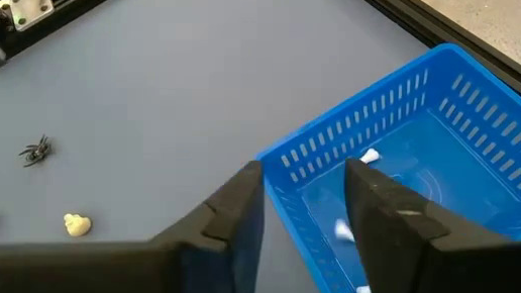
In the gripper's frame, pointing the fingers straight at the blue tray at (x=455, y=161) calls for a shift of 11.7 cm right and 4.7 cm down.
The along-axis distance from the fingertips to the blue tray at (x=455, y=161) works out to 10.8 cm.
